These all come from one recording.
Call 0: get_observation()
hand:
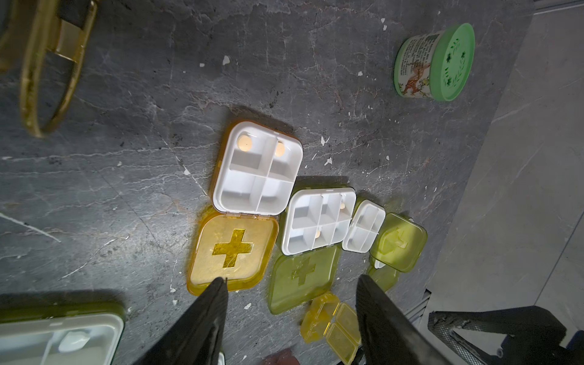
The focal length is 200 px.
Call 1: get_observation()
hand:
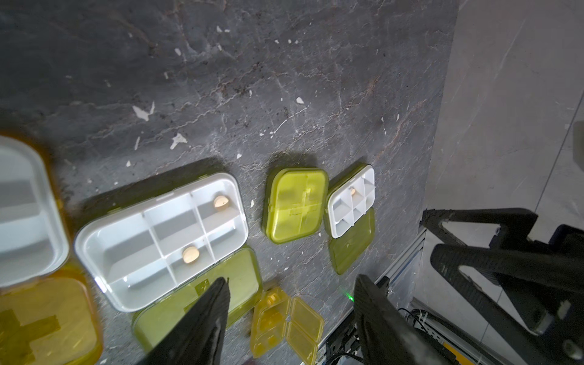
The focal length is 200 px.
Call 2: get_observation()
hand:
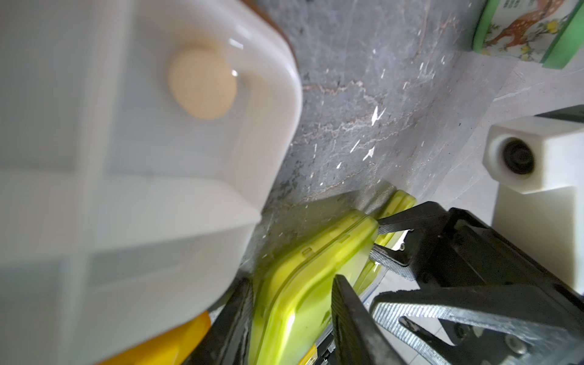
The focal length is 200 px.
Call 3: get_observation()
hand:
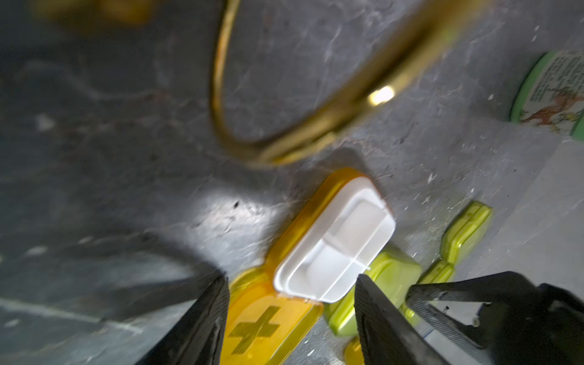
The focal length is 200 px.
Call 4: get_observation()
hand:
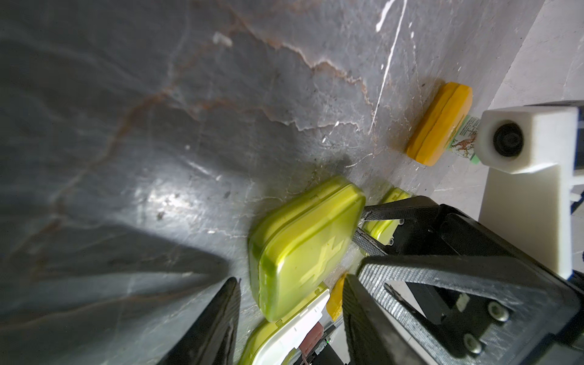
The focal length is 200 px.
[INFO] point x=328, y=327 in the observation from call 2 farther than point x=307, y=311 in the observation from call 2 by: 0.239 meters
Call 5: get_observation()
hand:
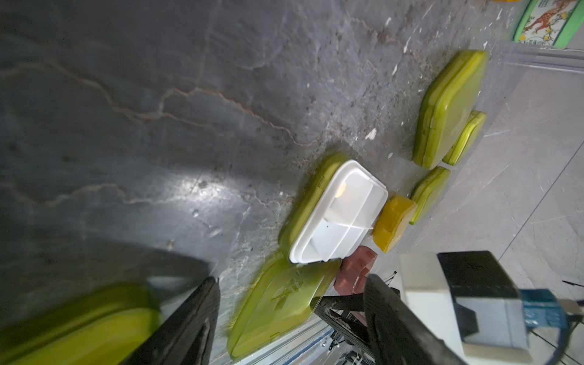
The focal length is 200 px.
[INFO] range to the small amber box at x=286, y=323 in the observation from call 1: 0.230 meters
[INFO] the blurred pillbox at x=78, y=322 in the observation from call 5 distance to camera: 0.059 meters
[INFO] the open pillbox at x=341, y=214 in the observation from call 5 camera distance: 0.124 meters
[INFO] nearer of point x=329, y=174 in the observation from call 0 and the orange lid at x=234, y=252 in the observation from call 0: the orange lid at x=234, y=252 in the observation from call 0
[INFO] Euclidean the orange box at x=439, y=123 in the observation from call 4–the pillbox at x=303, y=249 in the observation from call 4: 0.167 meters
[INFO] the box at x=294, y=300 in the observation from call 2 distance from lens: 0.084 meters
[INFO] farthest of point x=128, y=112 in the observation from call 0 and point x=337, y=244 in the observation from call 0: point x=337, y=244 in the observation from call 0
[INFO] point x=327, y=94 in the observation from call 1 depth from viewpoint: 0.216 meters
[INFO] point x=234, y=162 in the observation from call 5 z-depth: 0.078 meters
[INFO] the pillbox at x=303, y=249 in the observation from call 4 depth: 0.091 meters
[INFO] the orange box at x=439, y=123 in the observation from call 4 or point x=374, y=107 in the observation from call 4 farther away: the orange box at x=439, y=123 in the observation from call 4
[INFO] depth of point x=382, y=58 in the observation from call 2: 0.083 meters
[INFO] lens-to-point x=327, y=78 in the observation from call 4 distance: 0.076 meters
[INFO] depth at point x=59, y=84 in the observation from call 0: 0.101 meters
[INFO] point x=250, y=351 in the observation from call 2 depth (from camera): 0.098 meters
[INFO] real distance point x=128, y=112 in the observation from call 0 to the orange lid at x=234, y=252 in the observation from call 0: 0.123 meters
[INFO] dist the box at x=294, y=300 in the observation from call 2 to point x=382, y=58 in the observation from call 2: 0.100 meters
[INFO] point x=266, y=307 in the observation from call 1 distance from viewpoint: 0.212 meters
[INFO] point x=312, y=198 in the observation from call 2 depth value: 0.098 meters
